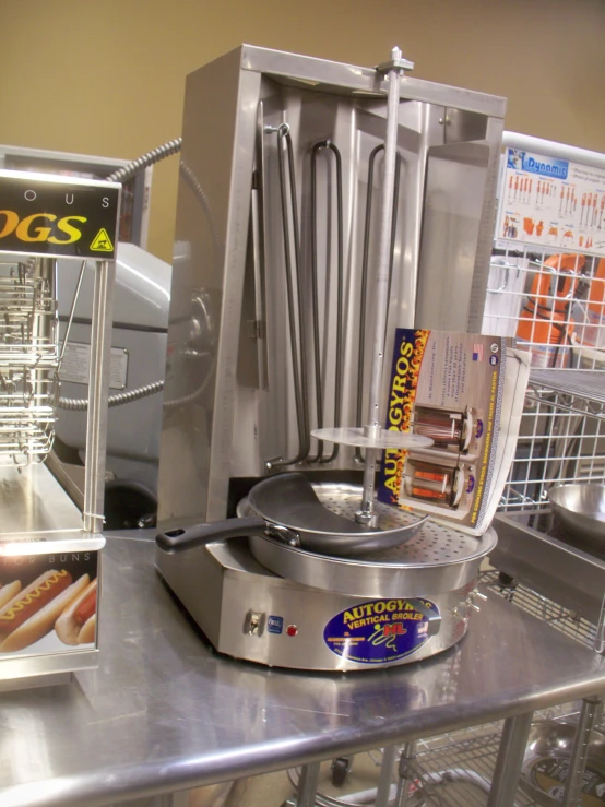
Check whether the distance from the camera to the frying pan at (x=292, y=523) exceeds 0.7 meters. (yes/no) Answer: Yes.
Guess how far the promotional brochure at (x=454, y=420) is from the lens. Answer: 1.59 meters.
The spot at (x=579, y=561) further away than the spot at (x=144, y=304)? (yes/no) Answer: No.
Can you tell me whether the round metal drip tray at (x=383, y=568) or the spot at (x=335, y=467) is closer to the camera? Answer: The round metal drip tray at (x=383, y=568).
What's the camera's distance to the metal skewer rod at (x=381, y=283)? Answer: 1.49 meters.
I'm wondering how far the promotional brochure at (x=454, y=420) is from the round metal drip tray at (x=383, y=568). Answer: 0.28 meters.
